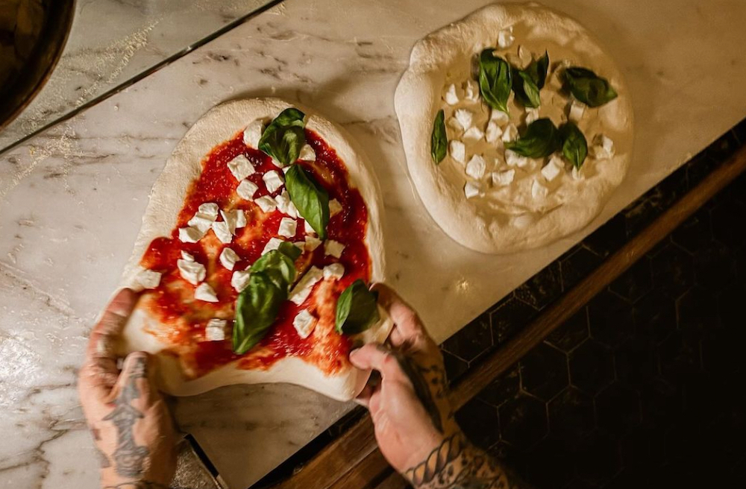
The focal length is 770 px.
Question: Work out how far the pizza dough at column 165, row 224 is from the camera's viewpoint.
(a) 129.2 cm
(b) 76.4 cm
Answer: (b)

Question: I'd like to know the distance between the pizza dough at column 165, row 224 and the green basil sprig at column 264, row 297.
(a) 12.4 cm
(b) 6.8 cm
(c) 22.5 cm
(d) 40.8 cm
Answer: (a)

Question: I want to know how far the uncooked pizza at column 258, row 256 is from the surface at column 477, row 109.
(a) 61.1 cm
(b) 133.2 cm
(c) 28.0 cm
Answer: (c)

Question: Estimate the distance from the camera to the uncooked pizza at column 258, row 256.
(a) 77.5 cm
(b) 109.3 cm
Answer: (a)

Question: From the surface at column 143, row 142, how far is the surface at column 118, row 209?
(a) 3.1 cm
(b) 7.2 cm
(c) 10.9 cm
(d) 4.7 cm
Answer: (b)

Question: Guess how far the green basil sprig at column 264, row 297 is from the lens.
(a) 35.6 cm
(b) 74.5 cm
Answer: (b)

